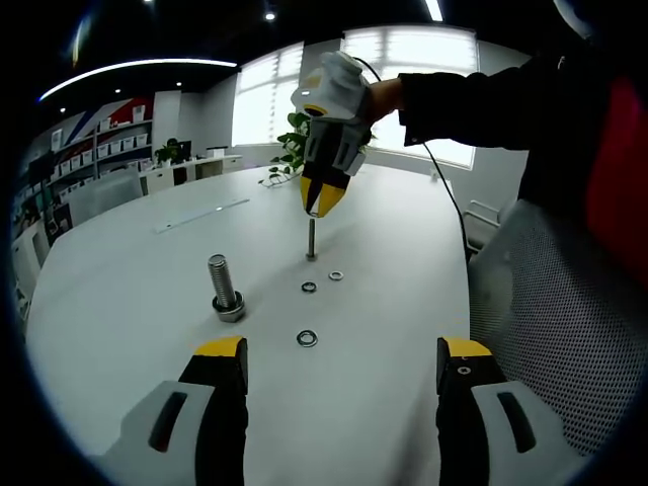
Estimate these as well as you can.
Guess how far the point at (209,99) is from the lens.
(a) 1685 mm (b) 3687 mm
b
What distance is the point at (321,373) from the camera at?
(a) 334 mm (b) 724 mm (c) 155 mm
c
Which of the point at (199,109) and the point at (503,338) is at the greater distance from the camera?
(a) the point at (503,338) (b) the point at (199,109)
b
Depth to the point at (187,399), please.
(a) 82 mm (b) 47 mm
b
